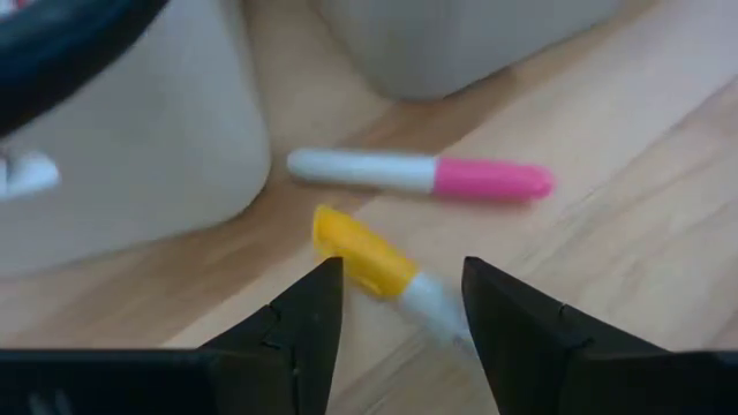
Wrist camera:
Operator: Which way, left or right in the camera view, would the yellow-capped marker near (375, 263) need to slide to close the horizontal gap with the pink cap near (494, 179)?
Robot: Right
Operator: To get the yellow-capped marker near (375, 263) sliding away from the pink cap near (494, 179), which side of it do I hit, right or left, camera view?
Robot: Right
